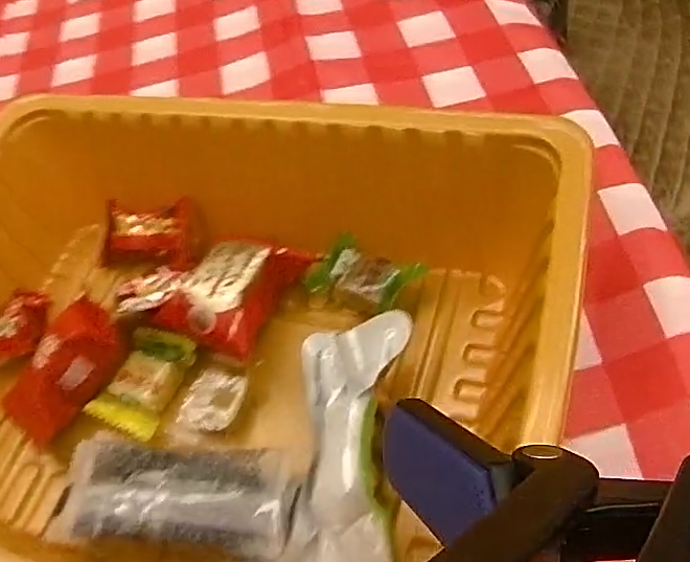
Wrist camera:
From the viewpoint of this photo, the point at column 573, row 508 is 8.7 cm away.
Looking through the camera, the point at column 353, row 241 is about 33.7 cm away.
Relative to the camera, the point at column 506, row 24 sits at a depth of 43.4 cm.
The range from the camera to the point at column 682, row 103 is 83.2 cm.
The extra depth of the point at column 457, row 272 over the point at column 555, row 404 is 11.2 cm.
A straight line from the point at column 506, row 24 to the point at column 457, row 272 would be 18.3 cm long.
The distance from the camera to the point at column 303, row 555 is 25.4 cm.
A string stretched from the point at column 573, row 508 to the point at column 682, row 103 would measure 86.1 cm.
